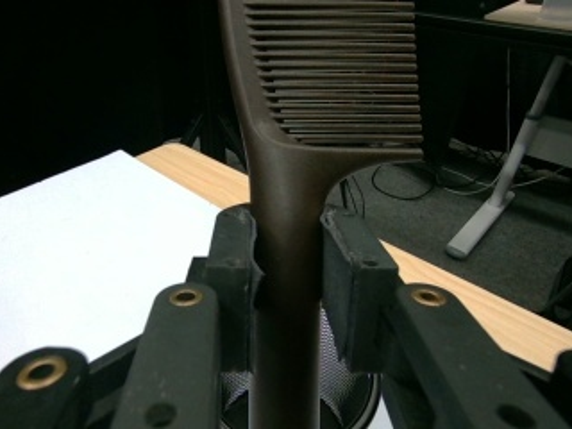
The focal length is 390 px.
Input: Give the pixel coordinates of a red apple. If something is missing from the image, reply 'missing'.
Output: missing
